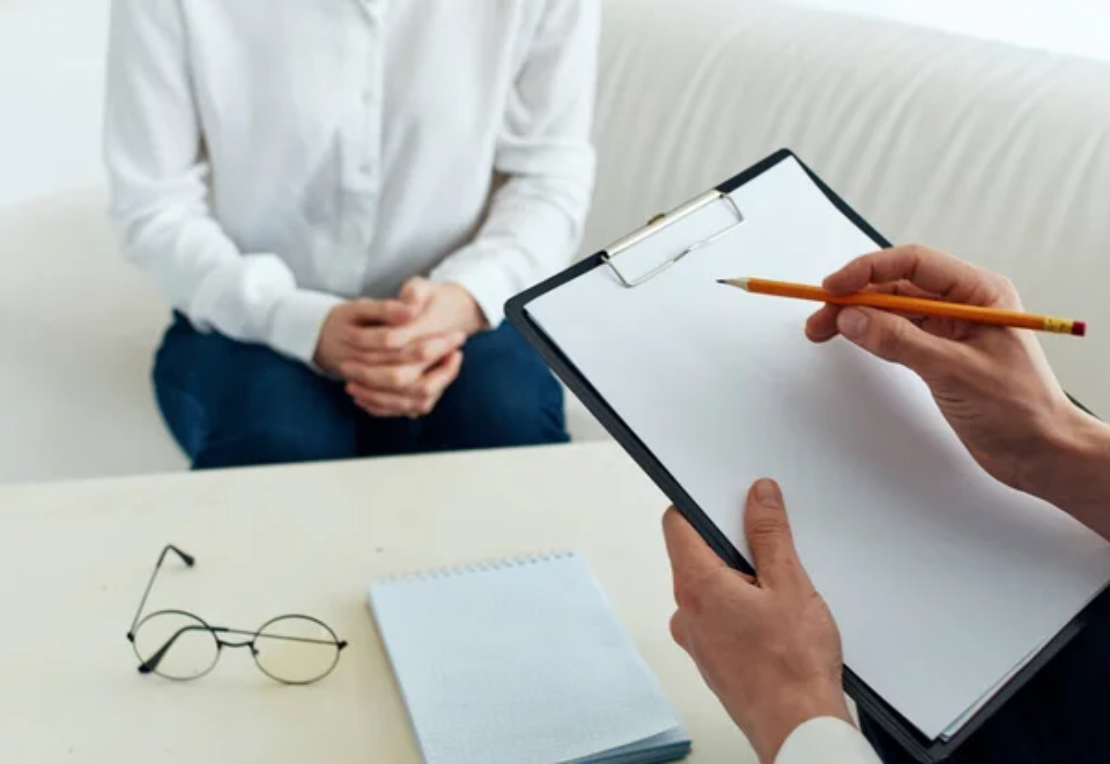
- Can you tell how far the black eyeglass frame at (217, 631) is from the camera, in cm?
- around 108cm
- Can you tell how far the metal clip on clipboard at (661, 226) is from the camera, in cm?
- around 106cm
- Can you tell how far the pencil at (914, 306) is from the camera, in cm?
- around 98cm
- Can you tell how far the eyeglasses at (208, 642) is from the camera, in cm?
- around 107cm
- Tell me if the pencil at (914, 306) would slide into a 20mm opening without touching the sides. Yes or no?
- yes
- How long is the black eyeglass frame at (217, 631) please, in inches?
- around 5in
